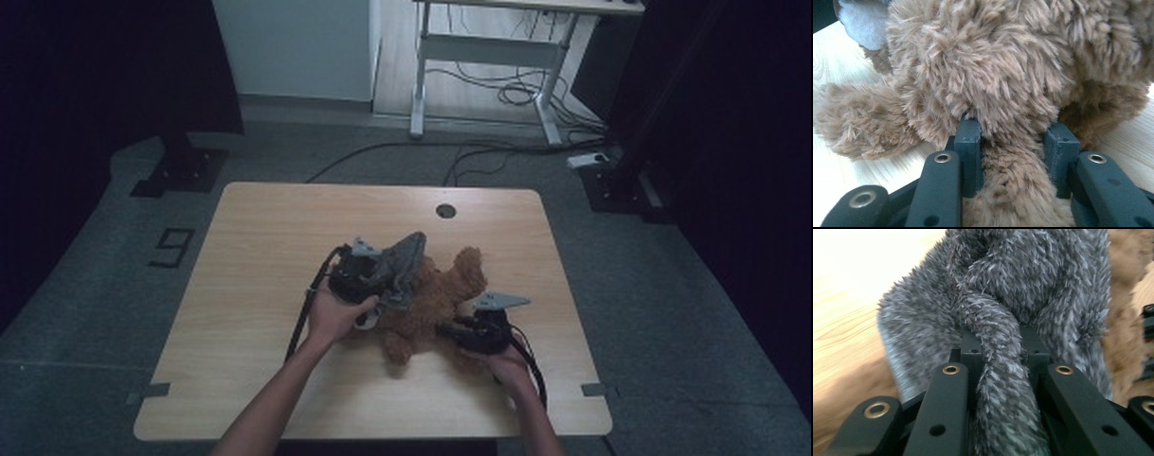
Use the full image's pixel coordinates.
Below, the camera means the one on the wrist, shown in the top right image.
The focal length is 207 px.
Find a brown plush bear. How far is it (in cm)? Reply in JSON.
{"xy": [988, 61], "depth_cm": 7.7}
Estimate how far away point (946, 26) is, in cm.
8.2
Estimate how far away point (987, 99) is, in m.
0.08
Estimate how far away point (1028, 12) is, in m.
0.07
